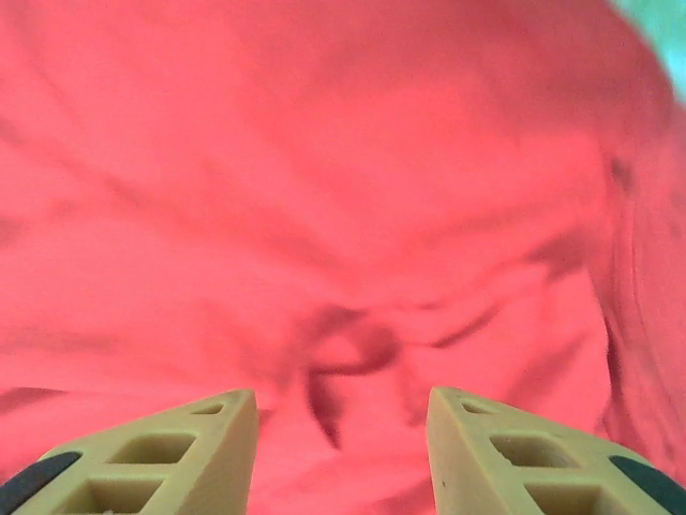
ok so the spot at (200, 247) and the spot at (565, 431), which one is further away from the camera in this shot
spot at (200, 247)

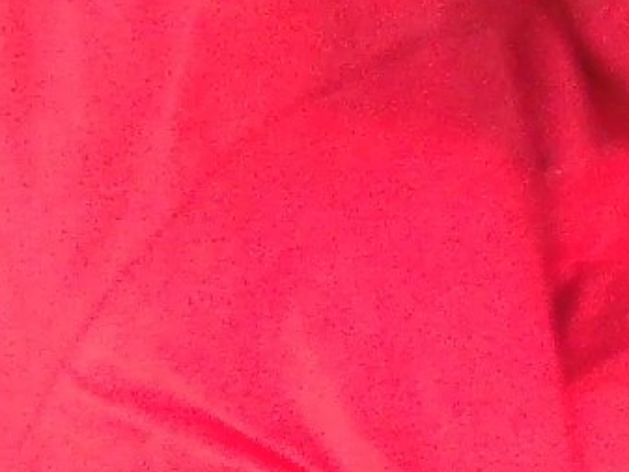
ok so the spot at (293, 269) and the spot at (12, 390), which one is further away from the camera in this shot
spot at (12, 390)

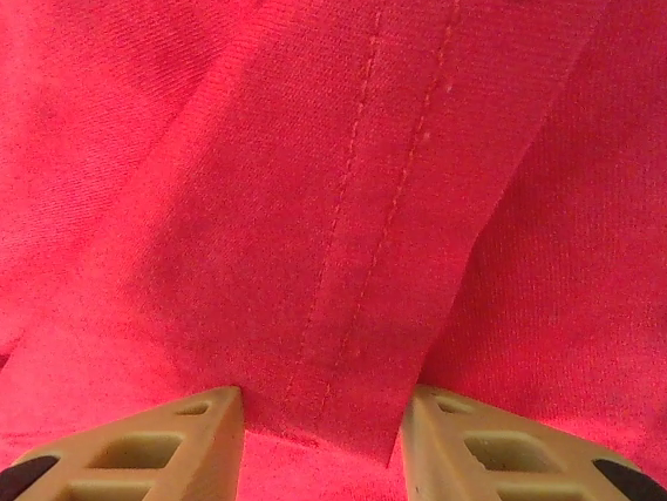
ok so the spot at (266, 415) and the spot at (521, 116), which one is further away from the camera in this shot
spot at (266, 415)

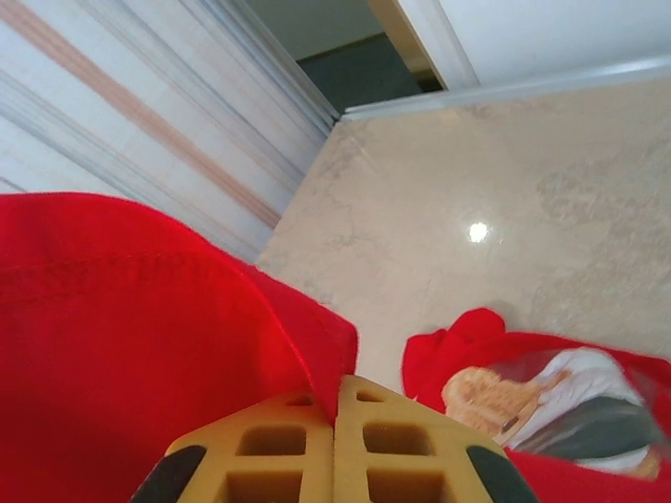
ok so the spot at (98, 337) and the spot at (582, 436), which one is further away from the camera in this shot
spot at (582, 436)

